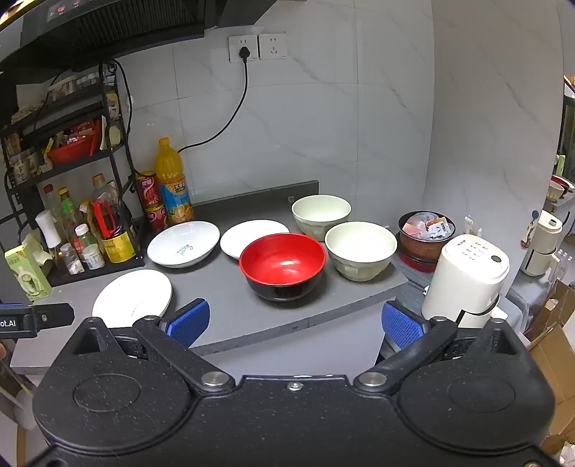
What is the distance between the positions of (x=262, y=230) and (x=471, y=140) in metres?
0.796

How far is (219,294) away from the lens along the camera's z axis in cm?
50.8

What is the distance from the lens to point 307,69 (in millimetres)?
677

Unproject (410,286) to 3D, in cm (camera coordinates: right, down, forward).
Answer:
(38.3, 16.4, 81.7)

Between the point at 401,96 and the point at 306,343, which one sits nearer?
the point at 306,343

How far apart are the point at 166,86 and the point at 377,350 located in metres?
0.907

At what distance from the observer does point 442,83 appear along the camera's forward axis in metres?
0.792

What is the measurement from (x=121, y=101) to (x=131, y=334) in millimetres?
745

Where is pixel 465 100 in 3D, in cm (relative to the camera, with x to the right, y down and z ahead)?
(61.2, -49.3, 72.1)

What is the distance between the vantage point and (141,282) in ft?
1.678

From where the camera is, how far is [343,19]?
24.20 inches

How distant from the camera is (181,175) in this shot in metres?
0.652

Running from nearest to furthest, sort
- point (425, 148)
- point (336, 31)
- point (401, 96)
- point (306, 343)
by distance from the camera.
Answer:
point (306, 343)
point (336, 31)
point (401, 96)
point (425, 148)

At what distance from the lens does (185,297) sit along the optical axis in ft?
1.642

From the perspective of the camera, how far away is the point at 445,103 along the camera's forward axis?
81.7 cm

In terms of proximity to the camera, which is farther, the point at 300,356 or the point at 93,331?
the point at 300,356

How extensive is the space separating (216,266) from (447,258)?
0.557 meters

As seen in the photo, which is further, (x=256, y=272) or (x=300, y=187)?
(x=300, y=187)

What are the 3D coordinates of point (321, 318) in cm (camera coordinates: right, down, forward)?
(4.7, 14.8, 46.6)

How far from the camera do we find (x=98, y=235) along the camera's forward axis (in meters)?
0.559

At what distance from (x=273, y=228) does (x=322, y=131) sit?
36.7 centimetres

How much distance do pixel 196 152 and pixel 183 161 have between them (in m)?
0.045

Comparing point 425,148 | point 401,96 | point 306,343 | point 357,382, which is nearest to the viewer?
point 357,382
